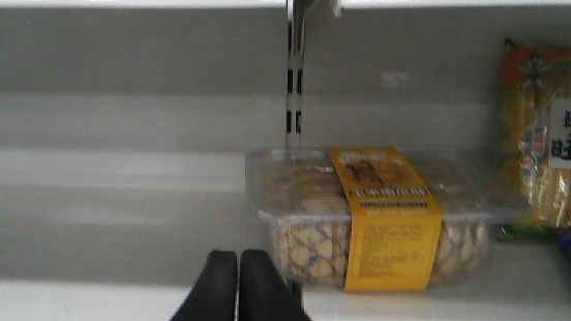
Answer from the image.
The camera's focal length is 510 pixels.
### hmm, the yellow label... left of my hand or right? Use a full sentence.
The side of the gripper that the yellow label is on is the right.

